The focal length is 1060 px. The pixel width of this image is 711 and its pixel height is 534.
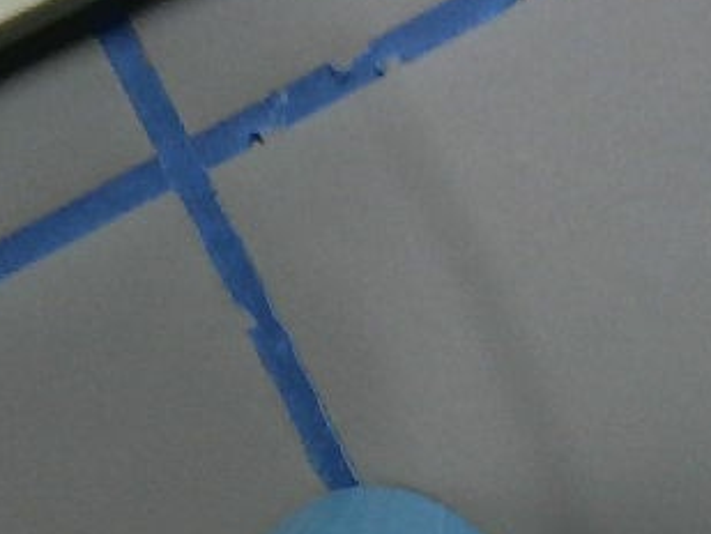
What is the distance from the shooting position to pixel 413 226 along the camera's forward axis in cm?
27.5

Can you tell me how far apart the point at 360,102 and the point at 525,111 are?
0.04 meters

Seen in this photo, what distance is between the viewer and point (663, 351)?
0.27 m

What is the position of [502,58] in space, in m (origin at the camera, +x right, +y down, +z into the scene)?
(0.038, -0.053, 0.271)

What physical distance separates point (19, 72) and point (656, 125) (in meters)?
0.17

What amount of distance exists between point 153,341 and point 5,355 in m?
0.04

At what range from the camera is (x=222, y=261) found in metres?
0.28

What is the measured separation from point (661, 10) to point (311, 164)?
9.7cm

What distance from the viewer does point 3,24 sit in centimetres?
27.2

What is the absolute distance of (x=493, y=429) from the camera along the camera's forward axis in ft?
0.90

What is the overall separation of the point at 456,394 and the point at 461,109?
74 mm

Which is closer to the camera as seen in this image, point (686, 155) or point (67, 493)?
point (686, 155)

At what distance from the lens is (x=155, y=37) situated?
0.28m

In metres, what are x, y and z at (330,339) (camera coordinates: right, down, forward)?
(-0.007, 0.019, 0.279)

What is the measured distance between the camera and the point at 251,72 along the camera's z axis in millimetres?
279

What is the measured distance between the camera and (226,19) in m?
0.28

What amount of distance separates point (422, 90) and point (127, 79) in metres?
0.08

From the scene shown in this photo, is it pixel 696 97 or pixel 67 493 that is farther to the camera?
pixel 67 493

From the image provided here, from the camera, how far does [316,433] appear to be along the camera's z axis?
0.920 feet

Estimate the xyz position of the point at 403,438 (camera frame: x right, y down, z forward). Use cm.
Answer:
(1.3, 4.5, 27.8)
